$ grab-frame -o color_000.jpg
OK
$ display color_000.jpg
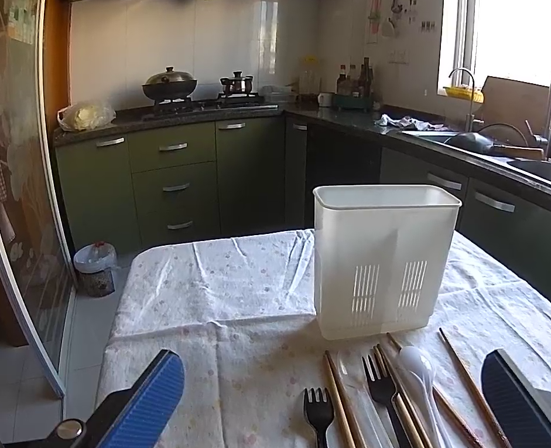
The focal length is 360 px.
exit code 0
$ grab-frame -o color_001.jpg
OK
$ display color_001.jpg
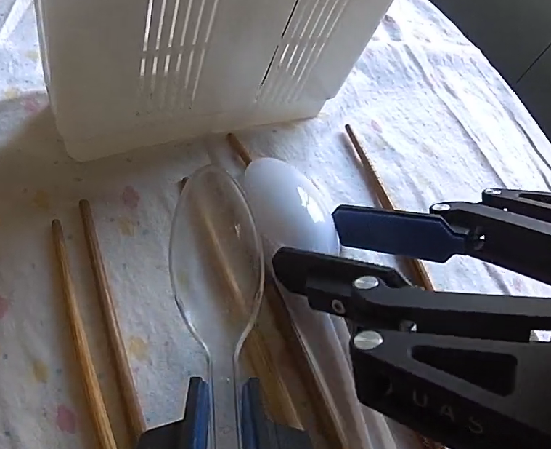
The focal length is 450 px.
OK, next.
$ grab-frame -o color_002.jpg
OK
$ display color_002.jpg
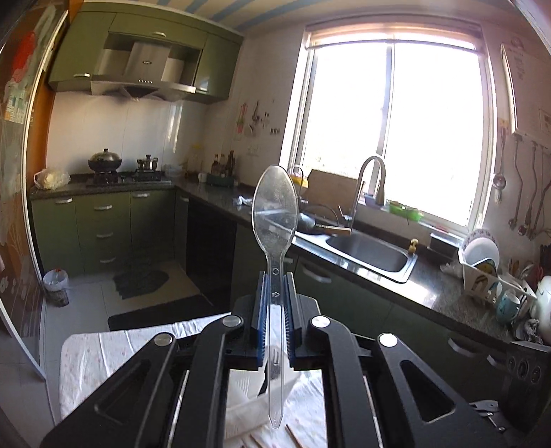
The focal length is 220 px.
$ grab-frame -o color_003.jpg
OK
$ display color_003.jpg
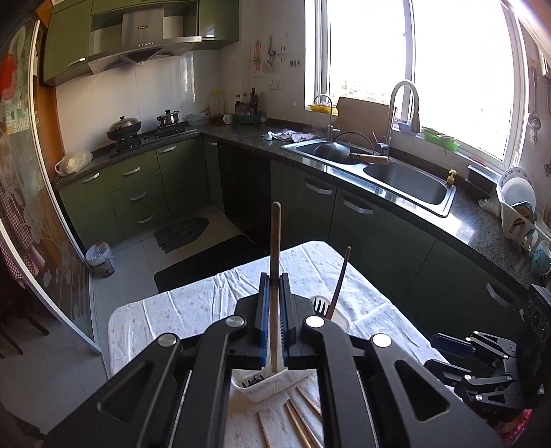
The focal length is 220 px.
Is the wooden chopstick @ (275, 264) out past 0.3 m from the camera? Nope
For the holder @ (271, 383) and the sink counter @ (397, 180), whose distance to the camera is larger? sink counter
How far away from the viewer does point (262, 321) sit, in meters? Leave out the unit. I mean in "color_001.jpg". 0.17
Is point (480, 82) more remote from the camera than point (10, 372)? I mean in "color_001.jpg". Yep
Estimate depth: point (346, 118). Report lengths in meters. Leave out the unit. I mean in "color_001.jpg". 0.24
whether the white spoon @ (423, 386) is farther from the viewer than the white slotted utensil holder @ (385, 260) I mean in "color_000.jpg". Nope
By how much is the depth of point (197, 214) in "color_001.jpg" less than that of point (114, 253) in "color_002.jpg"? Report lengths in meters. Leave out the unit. 1.22
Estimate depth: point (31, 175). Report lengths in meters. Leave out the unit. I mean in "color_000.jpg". 1.27
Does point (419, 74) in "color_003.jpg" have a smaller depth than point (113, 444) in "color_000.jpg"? Nope
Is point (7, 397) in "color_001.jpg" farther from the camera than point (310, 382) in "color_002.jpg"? Nope
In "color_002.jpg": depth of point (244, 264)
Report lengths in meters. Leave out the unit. 1.09
